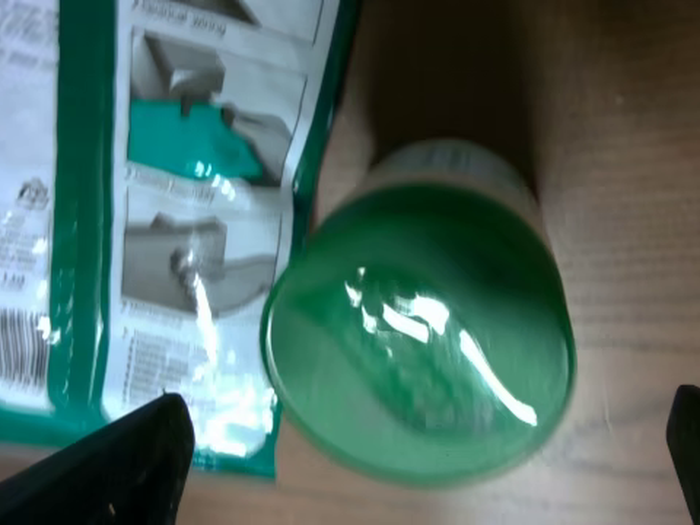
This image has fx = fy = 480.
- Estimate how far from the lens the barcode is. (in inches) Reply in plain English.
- The estimated depth of the barcode from the camera is 6.6 inches.
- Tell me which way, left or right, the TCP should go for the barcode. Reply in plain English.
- Relative to the gripper, the barcode is on the left.
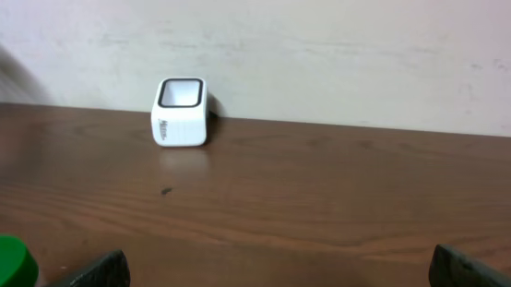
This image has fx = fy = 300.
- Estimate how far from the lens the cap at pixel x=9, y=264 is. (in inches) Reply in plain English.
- The estimated depth of the cap at pixel x=9, y=264 from the camera is 7.6 inches.
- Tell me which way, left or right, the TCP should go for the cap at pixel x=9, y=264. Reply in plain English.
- Relative to the gripper, the cap at pixel x=9, y=264 is on the left.
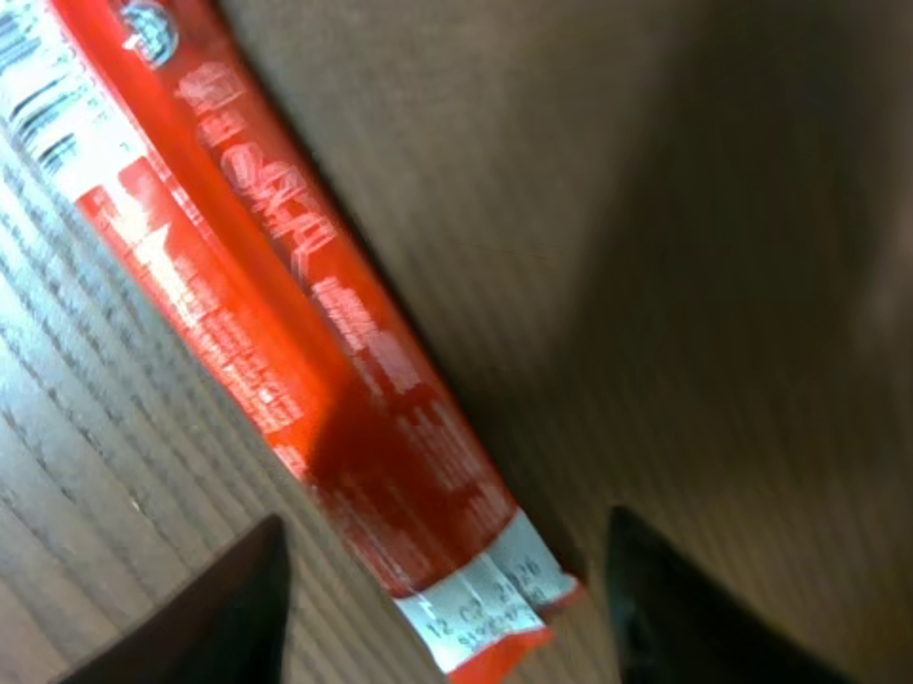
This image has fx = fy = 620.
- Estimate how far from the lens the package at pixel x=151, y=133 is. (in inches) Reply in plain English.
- The estimated depth of the package from the camera is 3.2 inches.
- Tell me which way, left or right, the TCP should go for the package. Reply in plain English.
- Relative to the gripper, the package is on the left.
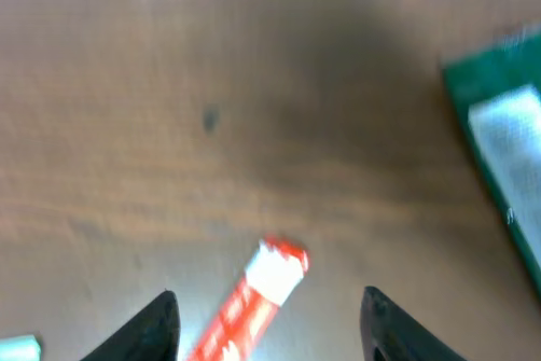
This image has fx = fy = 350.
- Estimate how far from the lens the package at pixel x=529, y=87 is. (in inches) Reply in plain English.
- The estimated depth of the package at pixel x=529, y=87 from the camera is 9.9 inches.
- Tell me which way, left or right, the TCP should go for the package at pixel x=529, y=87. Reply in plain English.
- Relative to the gripper, the package at pixel x=529, y=87 is on the right.
